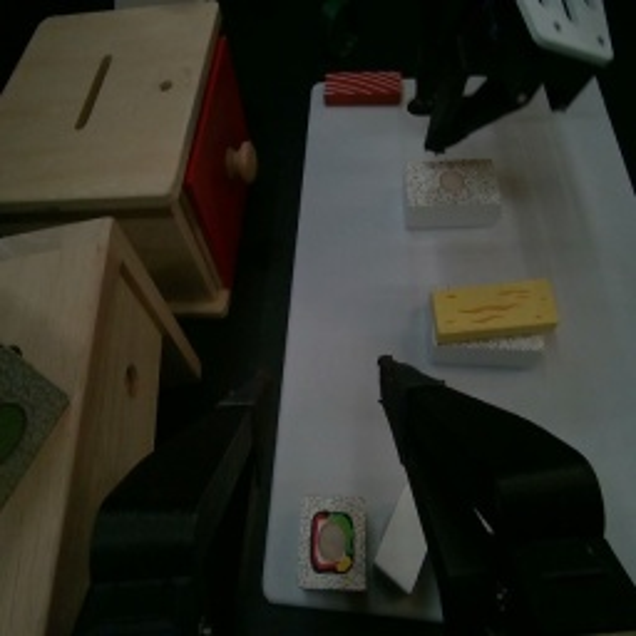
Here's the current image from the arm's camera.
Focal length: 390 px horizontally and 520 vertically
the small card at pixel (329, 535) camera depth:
209 mm
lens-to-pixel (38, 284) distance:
181 mm
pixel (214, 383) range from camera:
288 mm
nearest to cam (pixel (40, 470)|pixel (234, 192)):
pixel (40, 470)
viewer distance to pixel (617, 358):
250 mm
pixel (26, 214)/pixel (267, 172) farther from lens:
pixel (267, 172)
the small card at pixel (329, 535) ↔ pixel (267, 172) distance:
244 mm
